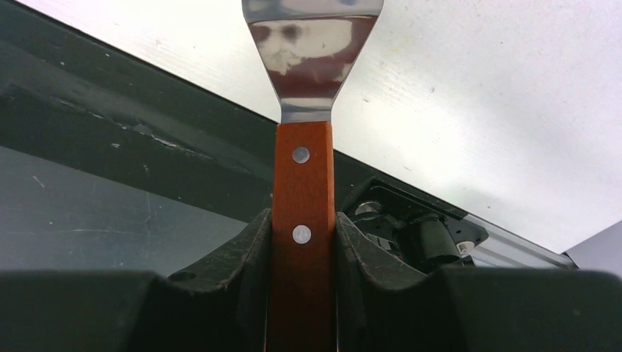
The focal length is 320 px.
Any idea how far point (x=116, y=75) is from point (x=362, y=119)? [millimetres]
Approx. 203 millimetres
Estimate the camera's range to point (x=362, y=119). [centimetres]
Approx. 28.8 centimetres
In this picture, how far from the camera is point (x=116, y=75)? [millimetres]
Approx. 243 millimetres
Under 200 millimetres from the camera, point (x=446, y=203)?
Nope
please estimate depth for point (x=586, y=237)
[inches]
Approx. 17.5 inches
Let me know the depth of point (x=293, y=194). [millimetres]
Approx. 125 millimetres
